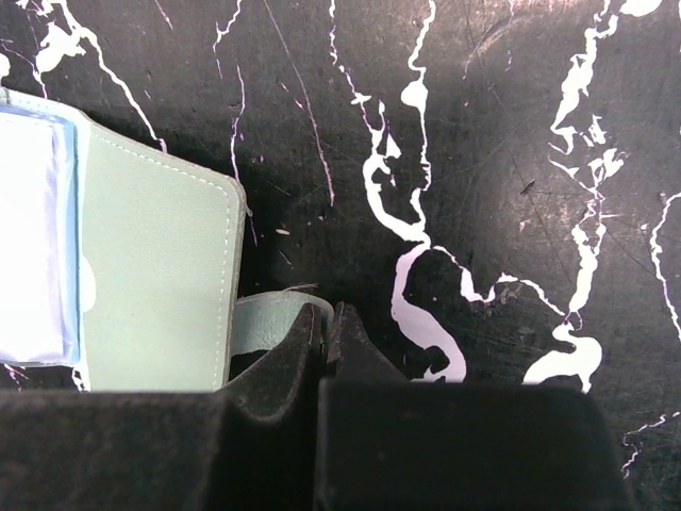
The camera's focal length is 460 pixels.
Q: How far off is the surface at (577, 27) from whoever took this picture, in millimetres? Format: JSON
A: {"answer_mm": 110}
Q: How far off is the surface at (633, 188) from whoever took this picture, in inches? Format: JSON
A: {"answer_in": 5}
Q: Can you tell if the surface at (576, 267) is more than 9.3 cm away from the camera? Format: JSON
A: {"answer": true}
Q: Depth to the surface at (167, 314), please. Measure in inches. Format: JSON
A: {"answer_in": 6}
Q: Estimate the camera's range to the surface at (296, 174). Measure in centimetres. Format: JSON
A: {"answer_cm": 14}
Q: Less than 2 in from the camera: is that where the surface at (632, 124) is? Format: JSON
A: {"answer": false}
